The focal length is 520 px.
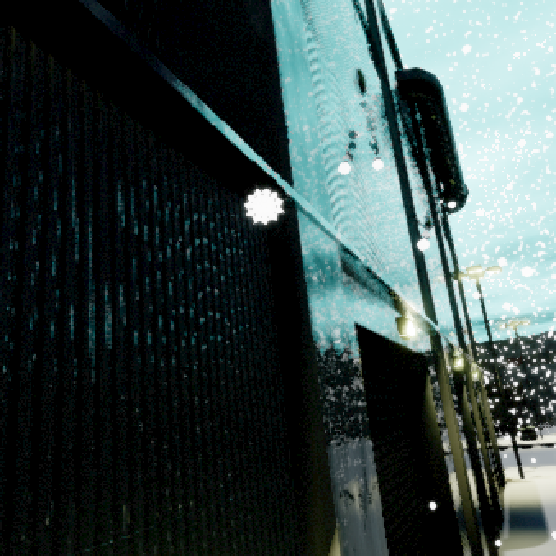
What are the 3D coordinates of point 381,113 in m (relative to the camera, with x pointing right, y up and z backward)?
(2.20, 3.54, -11.18)

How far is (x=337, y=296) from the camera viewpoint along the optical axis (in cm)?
401

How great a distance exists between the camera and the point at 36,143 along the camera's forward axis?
5.56 ft

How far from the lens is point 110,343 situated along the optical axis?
1.86 meters

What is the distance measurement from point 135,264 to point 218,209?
907 millimetres

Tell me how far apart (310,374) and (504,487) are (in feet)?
78.5

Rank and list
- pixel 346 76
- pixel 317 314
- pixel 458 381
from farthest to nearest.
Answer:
1. pixel 458 381
2. pixel 346 76
3. pixel 317 314

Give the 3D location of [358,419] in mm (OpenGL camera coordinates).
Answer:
(575, -1009, -3871)

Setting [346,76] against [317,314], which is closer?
[317,314]

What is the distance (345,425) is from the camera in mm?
3541

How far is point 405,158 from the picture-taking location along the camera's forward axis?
12.0 meters

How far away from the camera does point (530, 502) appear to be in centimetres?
1908

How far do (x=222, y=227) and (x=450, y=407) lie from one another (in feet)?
28.6

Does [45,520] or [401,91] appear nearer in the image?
[45,520]

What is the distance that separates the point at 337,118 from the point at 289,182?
11.0ft

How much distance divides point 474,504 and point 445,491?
135 cm

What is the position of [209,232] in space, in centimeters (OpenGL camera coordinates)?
(-36, 25, -272)

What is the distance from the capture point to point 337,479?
125 inches

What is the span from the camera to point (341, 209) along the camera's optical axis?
5754mm

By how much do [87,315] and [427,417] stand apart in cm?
867

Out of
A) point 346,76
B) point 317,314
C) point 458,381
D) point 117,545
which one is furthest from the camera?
point 458,381

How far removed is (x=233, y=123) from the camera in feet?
12.4
